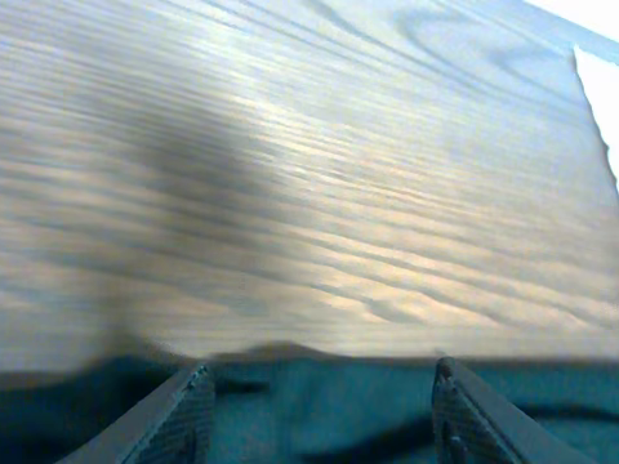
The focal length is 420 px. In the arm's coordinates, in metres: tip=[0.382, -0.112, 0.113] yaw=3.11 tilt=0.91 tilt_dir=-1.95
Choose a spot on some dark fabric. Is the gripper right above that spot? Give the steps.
Dark fabric: at (306, 411)
Where the gripper would land: (208, 390)
Offset right in the image ≈ 0.048 m
Offset up in the image ≈ -0.009 m
Image right, in the arm's axes = (cos(yaw), sin(yaw)) = (cos(3.11), sin(3.11)) = (-1.000, 0.032)
Image up, in the arm's axes = (-sin(yaw), cos(yaw)) = (-0.032, -1.000)
Move = offset right × image right + offset up × image up = 0.048 × (-1.000, 0.032) + (-0.009) × (-0.032, -1.000) = (-0.048, 0.011) m
New position = tip + move = (0.382, -0.112) + (-0.048, 0.011) = (0.334, -0.101) m
Distance to move = √((-0.048)² + 0.011²) = 0.049 m
Lined up (within 0.02 m)? 0.049 ≥ 0.02, so no
